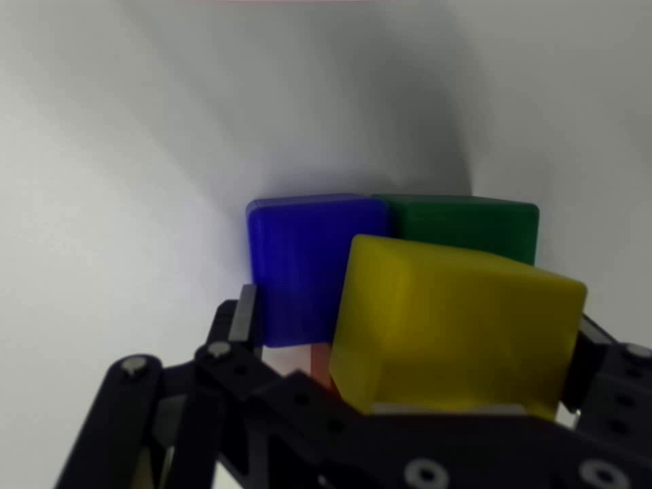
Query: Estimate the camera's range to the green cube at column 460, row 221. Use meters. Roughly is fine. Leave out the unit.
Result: 0.16
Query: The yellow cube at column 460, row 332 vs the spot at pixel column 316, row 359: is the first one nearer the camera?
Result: yes
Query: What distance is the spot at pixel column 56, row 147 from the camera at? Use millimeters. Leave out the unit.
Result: 184
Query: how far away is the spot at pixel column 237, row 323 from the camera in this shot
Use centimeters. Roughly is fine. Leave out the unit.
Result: 13
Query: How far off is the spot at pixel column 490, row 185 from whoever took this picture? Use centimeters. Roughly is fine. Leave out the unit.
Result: 22
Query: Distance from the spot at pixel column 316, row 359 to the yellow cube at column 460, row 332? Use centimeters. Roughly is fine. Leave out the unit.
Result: 8
